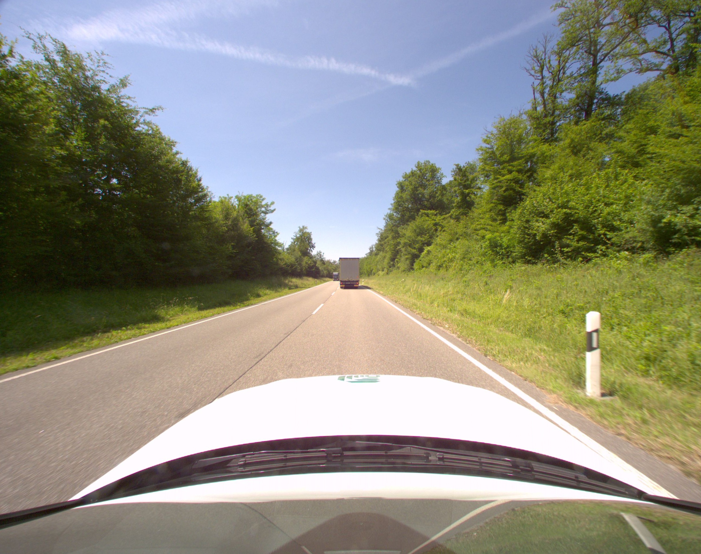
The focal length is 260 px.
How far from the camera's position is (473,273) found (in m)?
18.4

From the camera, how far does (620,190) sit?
10534mm

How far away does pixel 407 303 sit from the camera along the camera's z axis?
14.5 m

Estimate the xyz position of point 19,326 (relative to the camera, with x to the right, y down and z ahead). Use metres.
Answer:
(-9.80, 1.46, 7.66)

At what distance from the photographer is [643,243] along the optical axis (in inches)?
354

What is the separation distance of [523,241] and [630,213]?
19.9 feet

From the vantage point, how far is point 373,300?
17344 mm

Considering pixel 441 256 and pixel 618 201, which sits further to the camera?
pixel 441 256

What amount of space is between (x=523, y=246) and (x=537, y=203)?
277 cm

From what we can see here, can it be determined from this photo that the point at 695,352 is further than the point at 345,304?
No

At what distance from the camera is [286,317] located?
10.3 m

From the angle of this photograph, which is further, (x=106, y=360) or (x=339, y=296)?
(x=339, y=296)

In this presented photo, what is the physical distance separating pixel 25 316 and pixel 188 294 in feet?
28.5

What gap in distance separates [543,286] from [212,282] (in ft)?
80.0

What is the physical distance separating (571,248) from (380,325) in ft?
32.3

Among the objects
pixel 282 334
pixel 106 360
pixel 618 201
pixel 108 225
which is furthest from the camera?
pixel 108 225

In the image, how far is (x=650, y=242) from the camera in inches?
329

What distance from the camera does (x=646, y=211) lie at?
8.38 m

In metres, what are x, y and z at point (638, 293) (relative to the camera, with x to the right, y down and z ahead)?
(7.25, 0.45, 6.72)

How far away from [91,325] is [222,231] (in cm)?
1778

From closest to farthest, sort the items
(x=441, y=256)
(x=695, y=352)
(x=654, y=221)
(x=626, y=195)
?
(x=695, y=352)
(x=654, y=221)
(x=626, y=195)
(x=441, y=256)

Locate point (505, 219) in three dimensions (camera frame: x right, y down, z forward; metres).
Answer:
(12.83, -4.72, 22.48)

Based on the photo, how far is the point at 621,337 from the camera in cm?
488
